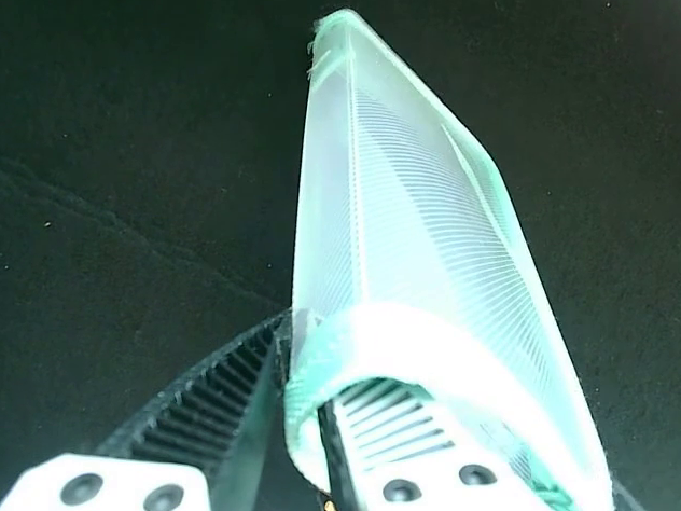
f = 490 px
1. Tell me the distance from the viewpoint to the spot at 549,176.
About 26.5cm.
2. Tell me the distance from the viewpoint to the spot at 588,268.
About 28.1cm.
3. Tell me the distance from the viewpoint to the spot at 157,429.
About 8.8cm.
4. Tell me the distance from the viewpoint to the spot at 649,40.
About 26.5cm.
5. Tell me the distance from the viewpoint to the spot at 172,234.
About 22.9cm.
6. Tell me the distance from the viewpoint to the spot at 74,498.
About 7.1cm.
